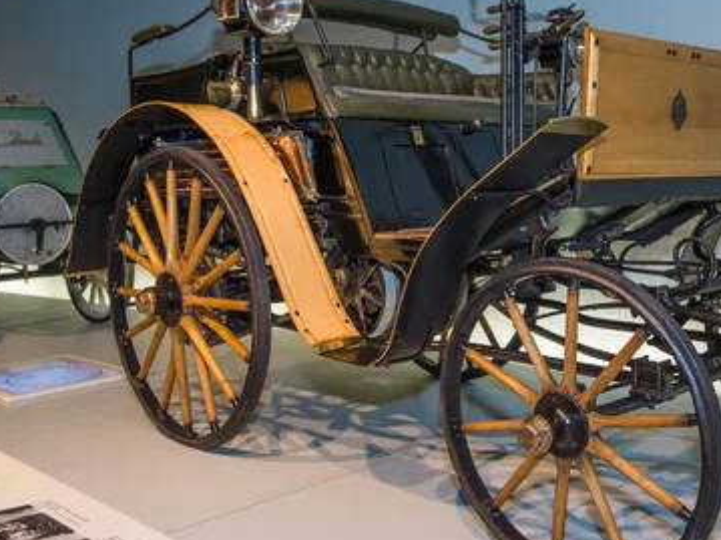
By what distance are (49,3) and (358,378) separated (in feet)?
14.4

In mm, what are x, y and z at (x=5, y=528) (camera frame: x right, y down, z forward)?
(-797, 583, 2105)

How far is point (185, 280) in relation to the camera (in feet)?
8.96

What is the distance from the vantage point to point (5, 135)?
4539mm

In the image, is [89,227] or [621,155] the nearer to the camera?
[621,155]

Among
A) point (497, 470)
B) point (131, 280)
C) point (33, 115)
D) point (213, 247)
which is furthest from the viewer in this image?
point (33, 115)

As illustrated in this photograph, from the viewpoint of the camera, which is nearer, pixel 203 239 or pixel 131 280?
pixel 203 239

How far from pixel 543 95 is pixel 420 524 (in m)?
1.49

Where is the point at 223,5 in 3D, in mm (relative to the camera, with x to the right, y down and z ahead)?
(-395, -772, 2668)

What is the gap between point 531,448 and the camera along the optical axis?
183cm

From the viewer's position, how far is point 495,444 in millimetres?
2714

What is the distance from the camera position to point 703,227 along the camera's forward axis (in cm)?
249

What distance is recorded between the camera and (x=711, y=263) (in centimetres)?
213

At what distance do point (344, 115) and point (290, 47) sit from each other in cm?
31

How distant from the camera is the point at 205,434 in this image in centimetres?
280

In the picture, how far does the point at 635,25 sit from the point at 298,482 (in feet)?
7.23

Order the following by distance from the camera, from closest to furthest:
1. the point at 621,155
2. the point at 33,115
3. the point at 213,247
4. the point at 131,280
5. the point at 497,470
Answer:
the point at 621,155, the point at 497,470, the point at 213,247, the point at 131,280, the point at 33,115

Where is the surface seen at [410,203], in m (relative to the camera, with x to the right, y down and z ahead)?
(0.15, -0.19, 2.63)

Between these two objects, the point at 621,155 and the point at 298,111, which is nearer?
the point at 621,155

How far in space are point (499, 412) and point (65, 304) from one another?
375 cm

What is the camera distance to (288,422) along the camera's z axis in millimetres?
3054

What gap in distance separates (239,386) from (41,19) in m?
4.25

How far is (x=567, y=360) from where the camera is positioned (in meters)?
1.82
